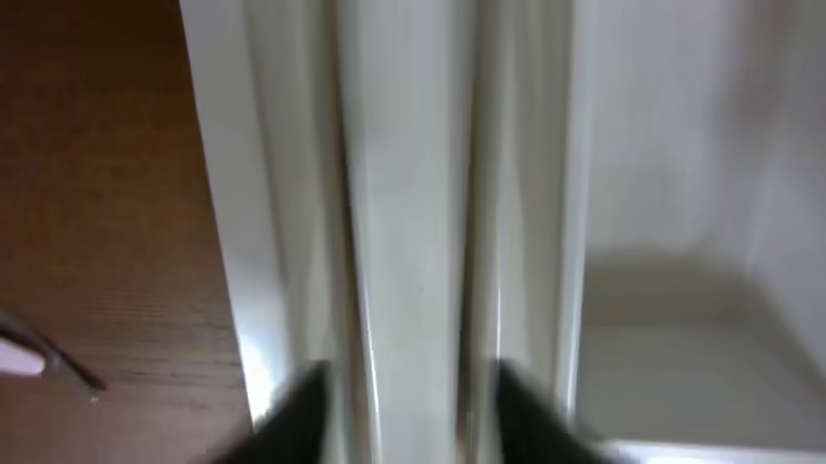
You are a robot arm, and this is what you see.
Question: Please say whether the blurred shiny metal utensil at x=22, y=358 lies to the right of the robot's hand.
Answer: No

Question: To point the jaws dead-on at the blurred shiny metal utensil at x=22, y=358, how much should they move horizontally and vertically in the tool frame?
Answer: Left 18.6 cm / down 6.9 cm

